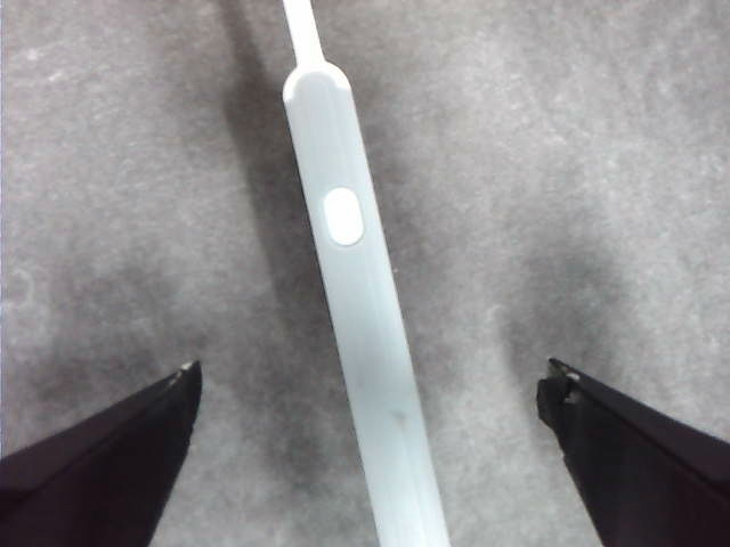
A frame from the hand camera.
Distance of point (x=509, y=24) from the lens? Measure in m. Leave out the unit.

0.174

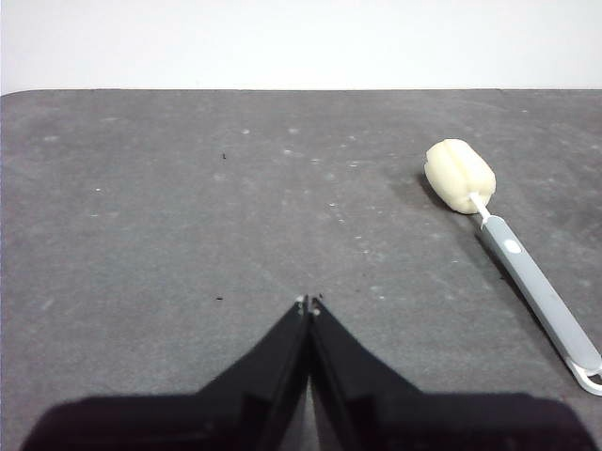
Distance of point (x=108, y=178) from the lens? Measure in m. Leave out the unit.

0.442

